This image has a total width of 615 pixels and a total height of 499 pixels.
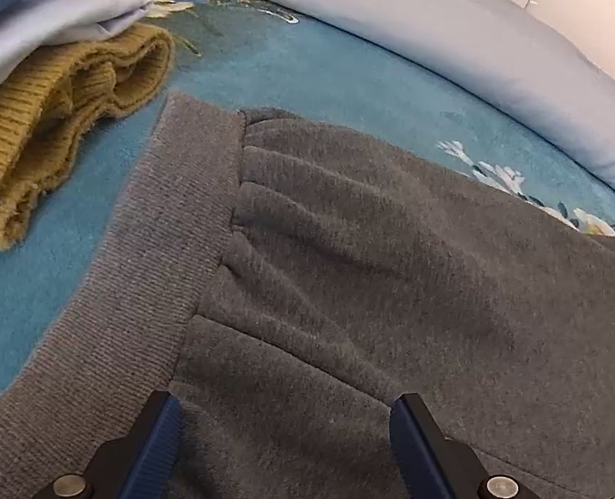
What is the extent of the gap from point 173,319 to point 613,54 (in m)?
1.85

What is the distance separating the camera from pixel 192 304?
0.464 feet

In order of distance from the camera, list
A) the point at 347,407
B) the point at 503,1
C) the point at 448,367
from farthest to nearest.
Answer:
the point at 503,1
the point at 448,367
the point at 347,407

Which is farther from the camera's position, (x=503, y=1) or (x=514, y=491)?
(x=503, y=1)

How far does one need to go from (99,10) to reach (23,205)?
0.10m

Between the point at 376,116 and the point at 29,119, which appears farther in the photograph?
the point at 376,116

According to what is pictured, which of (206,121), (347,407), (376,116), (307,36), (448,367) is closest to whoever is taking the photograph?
(347,407)

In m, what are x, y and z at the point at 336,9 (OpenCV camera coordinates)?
(0.035, -0.261, 0.428)

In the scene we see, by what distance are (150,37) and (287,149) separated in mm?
106

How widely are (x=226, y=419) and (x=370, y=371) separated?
0.05 metres

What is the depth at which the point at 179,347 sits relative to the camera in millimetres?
131

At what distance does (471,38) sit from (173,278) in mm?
452

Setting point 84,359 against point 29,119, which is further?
point 29,119

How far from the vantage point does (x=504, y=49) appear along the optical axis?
18.12 inches

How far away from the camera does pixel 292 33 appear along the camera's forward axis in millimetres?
393

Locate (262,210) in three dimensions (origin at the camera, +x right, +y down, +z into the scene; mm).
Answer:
(-18, -16, 175)

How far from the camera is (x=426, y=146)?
0.32 m

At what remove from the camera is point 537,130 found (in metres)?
0.43

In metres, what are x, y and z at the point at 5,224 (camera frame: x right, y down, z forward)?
(-0.113, -0.012, 0.138)

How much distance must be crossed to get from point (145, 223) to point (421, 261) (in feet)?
0.37

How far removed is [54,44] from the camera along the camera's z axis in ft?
0.53

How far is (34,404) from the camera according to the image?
0.10 m

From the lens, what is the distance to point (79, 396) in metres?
0.11
